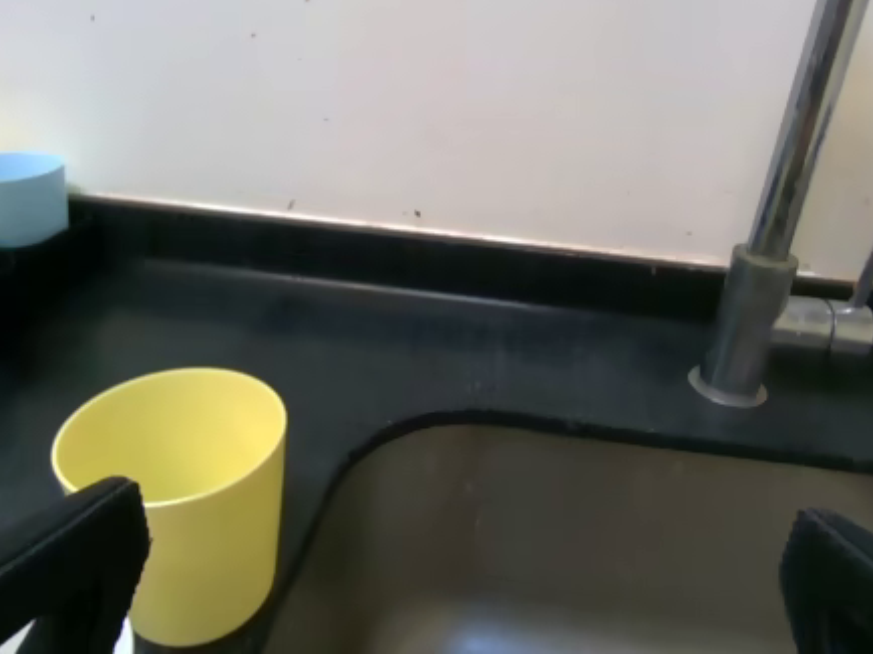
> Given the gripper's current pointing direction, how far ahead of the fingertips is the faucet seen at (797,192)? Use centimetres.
27.5 centimetres or so.
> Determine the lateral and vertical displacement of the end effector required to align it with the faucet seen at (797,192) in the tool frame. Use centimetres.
Move the gripper 17.6 centimetres right and 4.2 centimetres down.
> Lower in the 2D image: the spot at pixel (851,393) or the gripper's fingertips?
The gripper's fingertips are lower in the 2D image.
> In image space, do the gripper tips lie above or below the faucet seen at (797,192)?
The gripper tips appear below the faucet seen at (797,192) in the photo.
